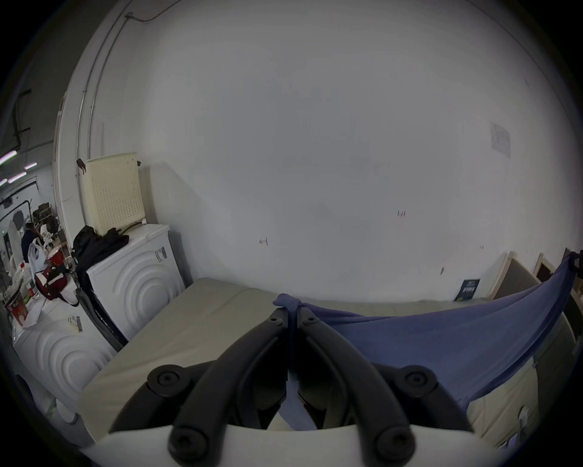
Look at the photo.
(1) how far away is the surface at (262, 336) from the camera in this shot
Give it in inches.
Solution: The camera is 2.9in from the surface at (262, 336).
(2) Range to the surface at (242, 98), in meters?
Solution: Close to 0.627m.
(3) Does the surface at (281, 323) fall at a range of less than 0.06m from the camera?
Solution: nope
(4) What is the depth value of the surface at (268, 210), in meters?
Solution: Around 0.795m.
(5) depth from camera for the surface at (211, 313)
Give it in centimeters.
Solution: Roughly 70.3cm.
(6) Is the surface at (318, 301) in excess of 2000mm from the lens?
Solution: nope
